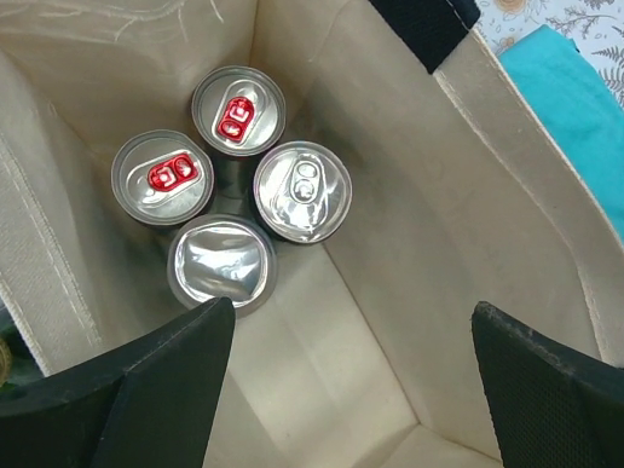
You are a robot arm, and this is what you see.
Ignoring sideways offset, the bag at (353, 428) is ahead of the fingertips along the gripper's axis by 5.8 cm.
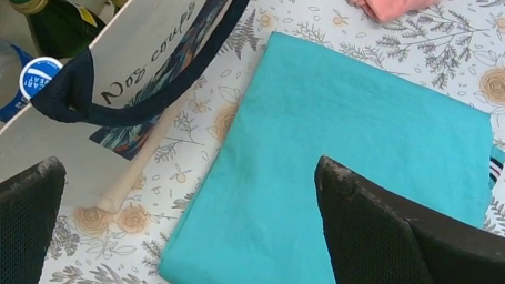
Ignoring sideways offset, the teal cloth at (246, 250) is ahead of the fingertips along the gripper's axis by 8.1 cm.
